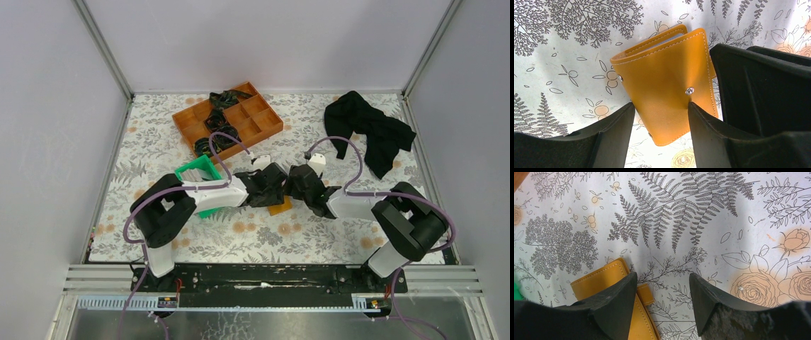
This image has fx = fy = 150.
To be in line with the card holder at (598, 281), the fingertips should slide 67 millimeters left.
